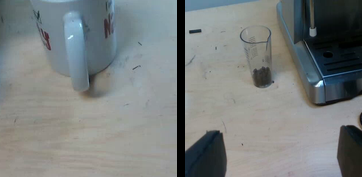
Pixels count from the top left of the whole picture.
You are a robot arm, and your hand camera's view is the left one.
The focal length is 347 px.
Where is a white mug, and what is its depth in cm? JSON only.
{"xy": [78, 36], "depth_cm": 29.8}
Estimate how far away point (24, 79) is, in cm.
38.6
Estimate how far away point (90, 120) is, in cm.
34.4
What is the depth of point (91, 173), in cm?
31.1
